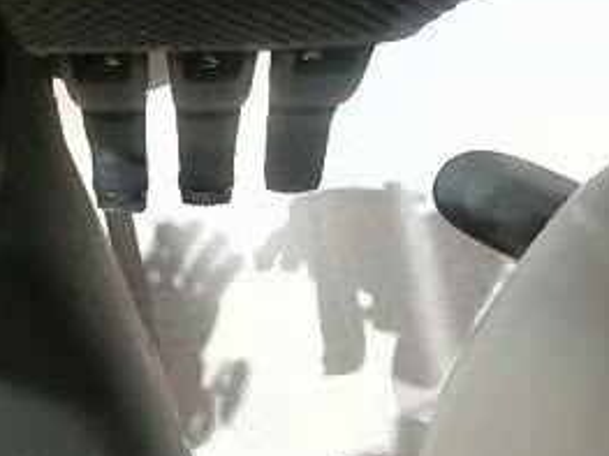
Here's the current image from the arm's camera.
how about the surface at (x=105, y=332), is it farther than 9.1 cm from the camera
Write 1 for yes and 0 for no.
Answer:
0
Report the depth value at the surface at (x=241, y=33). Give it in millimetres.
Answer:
That's 75 mm.
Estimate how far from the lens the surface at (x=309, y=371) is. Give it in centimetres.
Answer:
The surface at (x=309, y=371) sits about 68.0 cm away.
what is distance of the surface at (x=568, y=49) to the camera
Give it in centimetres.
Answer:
Approximately 66.8 cm.
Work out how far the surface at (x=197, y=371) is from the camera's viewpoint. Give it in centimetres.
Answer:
The depth is 69.6 cm.
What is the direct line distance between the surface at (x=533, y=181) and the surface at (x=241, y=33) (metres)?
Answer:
0.590 m
